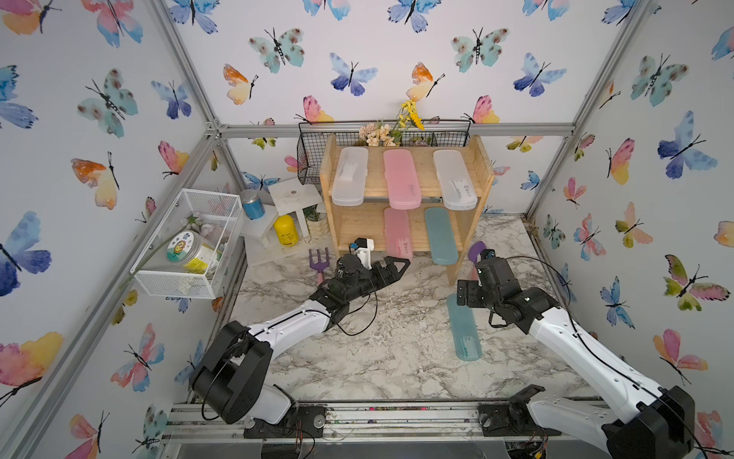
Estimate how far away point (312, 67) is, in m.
0.841
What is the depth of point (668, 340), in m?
0.665
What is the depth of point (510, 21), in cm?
74.9
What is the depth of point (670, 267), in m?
0.656
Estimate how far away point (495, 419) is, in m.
0.750
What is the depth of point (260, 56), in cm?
80.8
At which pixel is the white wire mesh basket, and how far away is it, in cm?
(192, 254), 63.7 cm
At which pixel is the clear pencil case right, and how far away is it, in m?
(457, 188), 0.671 m
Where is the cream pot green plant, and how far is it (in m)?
(311, 214), 1.078 m
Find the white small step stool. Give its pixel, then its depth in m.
(281, 227), 1.038 m
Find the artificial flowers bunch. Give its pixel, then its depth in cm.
(378, 134), 82.9 cm
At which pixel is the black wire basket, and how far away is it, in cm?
(311, 137), 95.4 cm
